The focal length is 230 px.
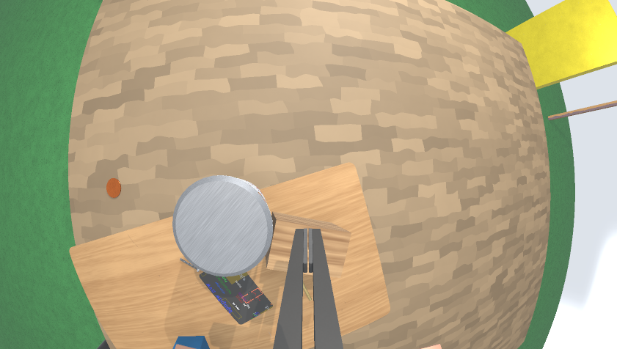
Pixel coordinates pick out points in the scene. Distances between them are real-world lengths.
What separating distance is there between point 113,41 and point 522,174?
0.843 metres

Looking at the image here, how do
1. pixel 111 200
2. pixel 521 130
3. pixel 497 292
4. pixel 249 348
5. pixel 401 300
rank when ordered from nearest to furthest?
pixel 111 200 → pixel 249 348 → pixel 401 300 → pixel 497 292 → pixel 521 130

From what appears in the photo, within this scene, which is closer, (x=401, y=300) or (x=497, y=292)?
(x=401, y=300)

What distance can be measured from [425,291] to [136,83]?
52.5 centimetres

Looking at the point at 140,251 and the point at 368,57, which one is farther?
the point at 368,57

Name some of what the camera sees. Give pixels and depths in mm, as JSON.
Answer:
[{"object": "bolt", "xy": [189, 265], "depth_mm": 237}, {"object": "can", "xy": [222, 225], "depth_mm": 149}, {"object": "card", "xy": [238, 295], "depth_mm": 250}, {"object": "coin", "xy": [114, 188], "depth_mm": 222}, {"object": "block", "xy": [285, 239], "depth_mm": 204}]

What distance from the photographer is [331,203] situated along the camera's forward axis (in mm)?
280

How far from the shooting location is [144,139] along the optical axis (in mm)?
236

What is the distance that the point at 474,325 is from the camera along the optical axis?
1.121 feet

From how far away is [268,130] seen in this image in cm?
27.0

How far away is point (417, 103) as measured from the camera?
31.8cm

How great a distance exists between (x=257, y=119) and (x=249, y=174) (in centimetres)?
6.7

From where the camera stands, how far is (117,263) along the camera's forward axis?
21.7 centimetres

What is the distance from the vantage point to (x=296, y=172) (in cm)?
27.5

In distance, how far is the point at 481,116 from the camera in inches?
13.93

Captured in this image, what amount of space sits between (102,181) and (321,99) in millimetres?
311

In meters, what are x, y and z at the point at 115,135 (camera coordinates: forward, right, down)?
(0.226, -0.250, -0.051)

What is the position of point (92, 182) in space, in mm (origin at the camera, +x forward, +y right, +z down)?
(216, -287, 11)
